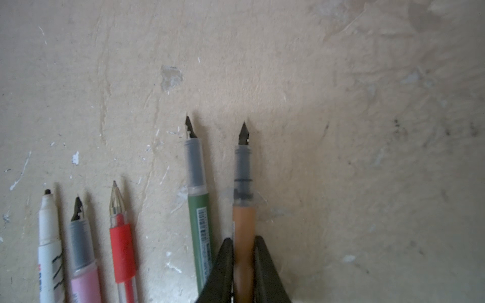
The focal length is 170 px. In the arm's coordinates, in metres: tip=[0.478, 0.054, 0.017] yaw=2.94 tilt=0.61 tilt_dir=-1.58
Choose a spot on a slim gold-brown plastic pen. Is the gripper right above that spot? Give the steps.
Slim gold-brown plastic pen: at (243, 220)
Spot straight below the gripper: (242, 248)
Error right in the picture ≈ 0.003 m
Error up in the picture ≈ 0.017 m
Picture right, in the arm's axes = (cos(yaw), sin(yaw)) = (cos(2.94), sin(2.94)) = (-0.980, 0.200)
Picture up, in the arm's axes = (-sin(yaw), cos(yaw)) = (-0.200, -0.980)
Move = error right × picture right + error up × picture up = 0.003 × (-0.980, 0.200) + 0.017 × (-0.200, -0.980) = (-0.006, -0.016) m
Target = tip + move = (0.478, 0.054) + (-0.006, -0.016) = (0.472, 0.038) m
Distance to move = √((-0.006)² + (-0.016)²) = 0.017 m
Lined up (within 0.02 m)? 0.017 < 0.02, so yes
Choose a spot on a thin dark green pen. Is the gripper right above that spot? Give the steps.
Thin dark green pen: at (199, 222)
Spot straight below the gripper: (242, 248)
Error right in the picture ≈ -0.023 m
Error up in the picture ≈ 0.013 m
Picture right, in the arm's axes = (cos(yaw), sin(yaw)) = (cos(2.94), sin(2.94)) = (-0.980, 0.200)
Picture up, in the arm's axes = (-sin(yaw), cos(yaw)) = (-0.200, -0.980)
Move = error right × picture right + error up × picture up = -0.023 × (-0.980, 0.200) + 0.013 × (-0.200, -0.980) = (0.020, -0.017) m
Target = tip + move = (0.478, 0.054) + (0.020, -0.017) = (0.498, 0.037) m
Distance to move = √(0.020² + (-0.017)²) = 0.026 m
Lined up (within 0.02 m)? 0.026 ≥ 0.02, so no
